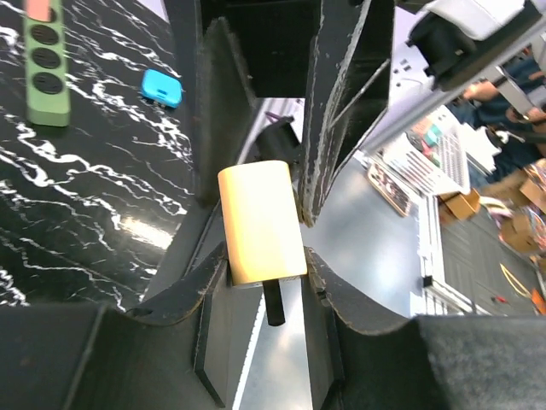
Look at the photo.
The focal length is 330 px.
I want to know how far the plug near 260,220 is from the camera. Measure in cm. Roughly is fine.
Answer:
11
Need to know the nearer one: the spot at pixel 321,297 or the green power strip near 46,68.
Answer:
spot at pixel 321,297
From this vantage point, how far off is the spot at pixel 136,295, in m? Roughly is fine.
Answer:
0.42
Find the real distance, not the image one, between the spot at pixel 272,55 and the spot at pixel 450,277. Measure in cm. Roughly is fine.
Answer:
250
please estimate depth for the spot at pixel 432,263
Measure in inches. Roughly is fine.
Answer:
32
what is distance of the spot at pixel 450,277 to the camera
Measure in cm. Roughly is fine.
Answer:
228
